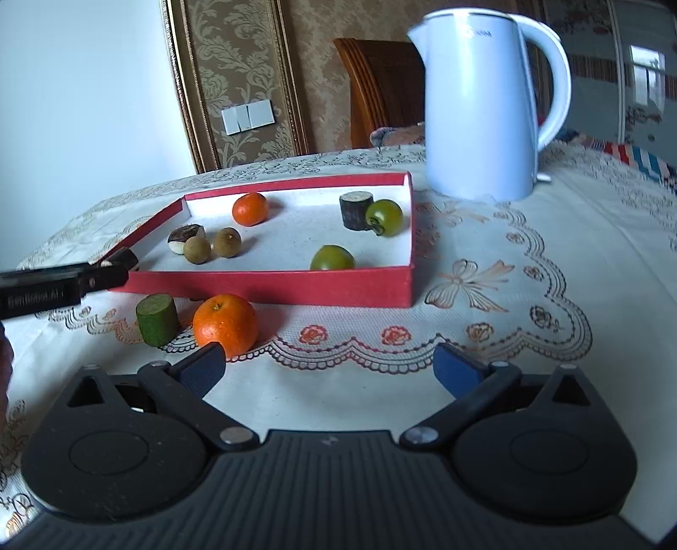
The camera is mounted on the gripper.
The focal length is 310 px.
**Question:** How much more distant than the point at 597,243 is the white kettle at 478,106?
**Answer:** 6.8 cm

**Question:** how far the tray at 271,288 from the white kettle at 478,106
**Answer:** 29.5 cm

**Question:** How far away does the point at 421,4 sit from the point where this was shot?
**Answer:** 117.4 cm

